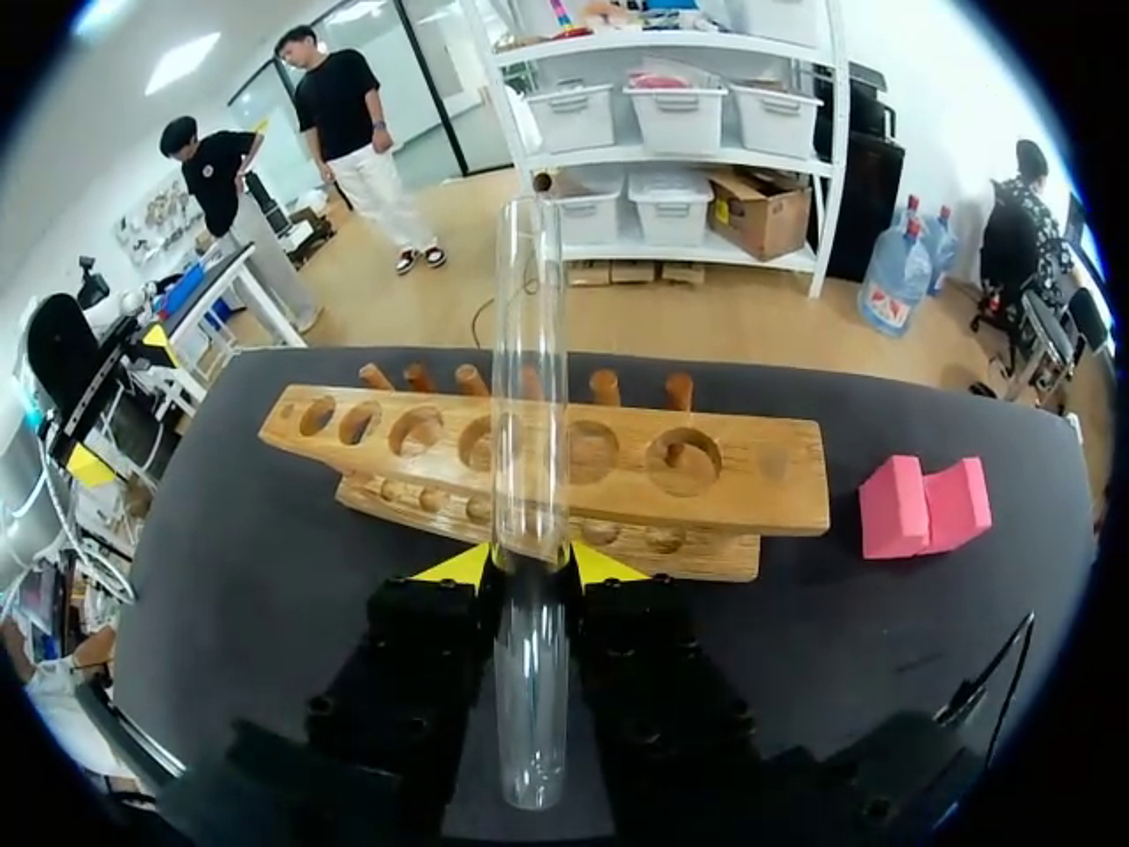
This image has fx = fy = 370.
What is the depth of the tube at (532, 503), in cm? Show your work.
Real span ≈ 2.1 cm
Edges: (493, 503), (565, 503)
Span in pixels = 565 - 493 = 72 px
Depth = focal length × real span / span in pixels = 370 × 2.1 / 72 = 10.8 cm
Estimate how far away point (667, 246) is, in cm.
126.9
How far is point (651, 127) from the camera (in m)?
0.826
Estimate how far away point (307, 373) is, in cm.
32.0
